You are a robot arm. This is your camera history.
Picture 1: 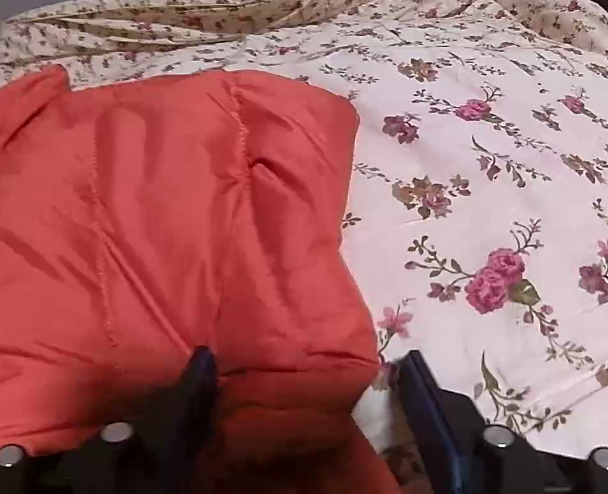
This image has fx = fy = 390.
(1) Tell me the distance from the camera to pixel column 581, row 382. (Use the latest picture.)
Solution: 4.2 inches.
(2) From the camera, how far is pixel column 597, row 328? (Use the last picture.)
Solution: Maybe 4.7 inches.
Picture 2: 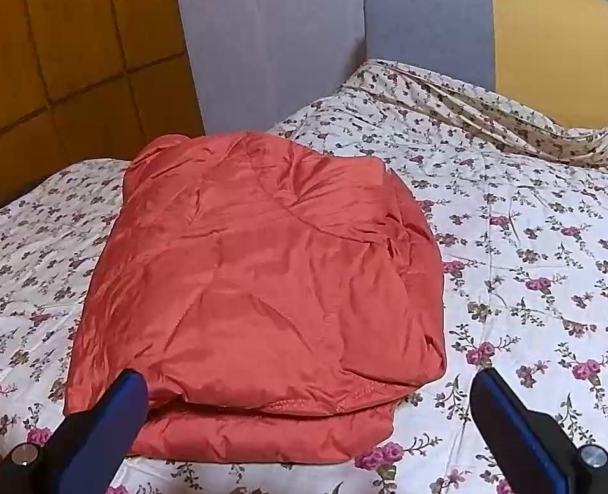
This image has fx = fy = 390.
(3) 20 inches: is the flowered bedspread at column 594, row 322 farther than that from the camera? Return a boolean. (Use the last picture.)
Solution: False
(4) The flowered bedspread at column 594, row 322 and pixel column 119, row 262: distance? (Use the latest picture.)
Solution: Straight line: 16.4 inches.
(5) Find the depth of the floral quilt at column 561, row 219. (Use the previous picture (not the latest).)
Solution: That's 6.1 inches.
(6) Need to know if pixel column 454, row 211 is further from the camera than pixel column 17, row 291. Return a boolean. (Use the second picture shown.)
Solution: True
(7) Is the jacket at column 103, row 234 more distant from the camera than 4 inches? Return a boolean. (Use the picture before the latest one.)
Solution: True
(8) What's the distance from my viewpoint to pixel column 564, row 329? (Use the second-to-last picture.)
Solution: 4.8 inches from the camera.
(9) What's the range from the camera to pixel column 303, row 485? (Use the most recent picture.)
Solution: Roughly 8.3 inches.
